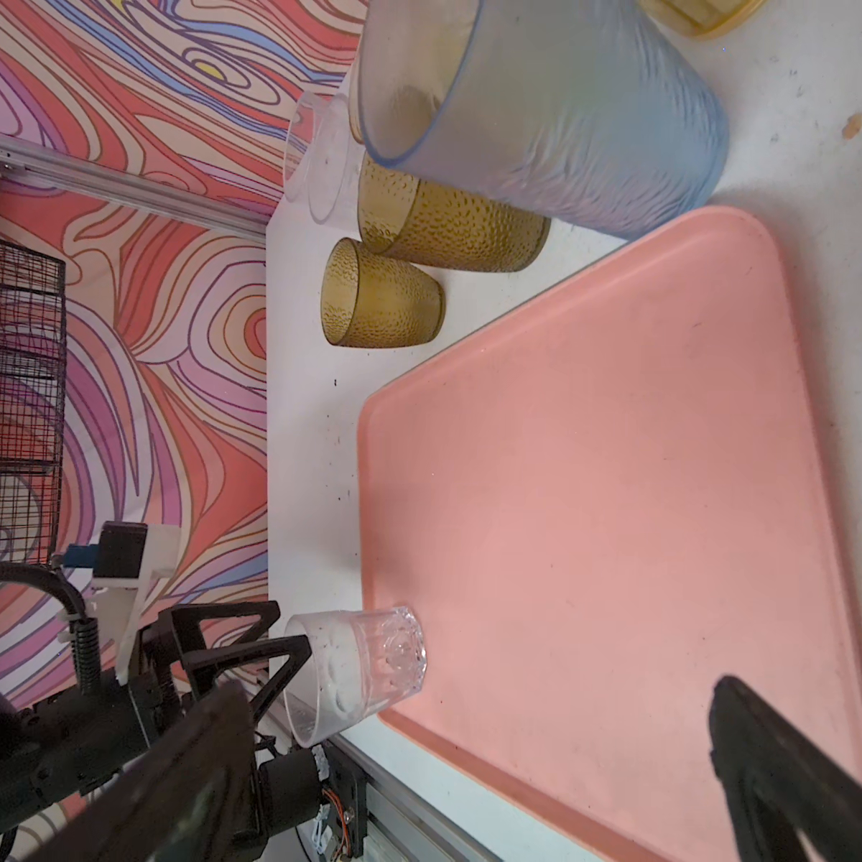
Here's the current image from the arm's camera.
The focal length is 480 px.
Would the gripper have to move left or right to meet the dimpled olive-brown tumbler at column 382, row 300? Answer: Pretty sure it's left.
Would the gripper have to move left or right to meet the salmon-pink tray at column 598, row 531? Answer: Pretty sure it's right.
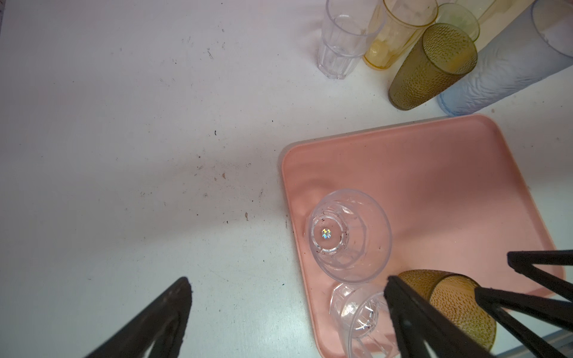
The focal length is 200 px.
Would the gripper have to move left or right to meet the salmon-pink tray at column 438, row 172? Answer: Pretty sure it's right.
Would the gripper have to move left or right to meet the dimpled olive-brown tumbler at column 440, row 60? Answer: Pretty sure it's right.
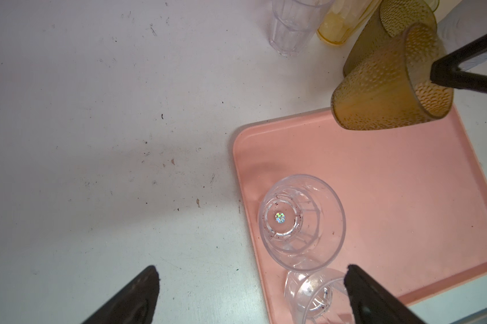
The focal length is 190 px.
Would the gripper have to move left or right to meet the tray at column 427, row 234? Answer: Pretty sure it's right.
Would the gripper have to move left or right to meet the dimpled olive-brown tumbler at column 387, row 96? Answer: Pretty sure it's right.
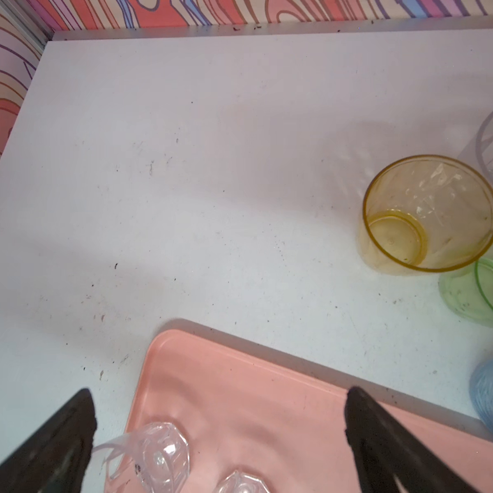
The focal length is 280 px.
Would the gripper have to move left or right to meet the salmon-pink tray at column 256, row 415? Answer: Pretty sure it's right.
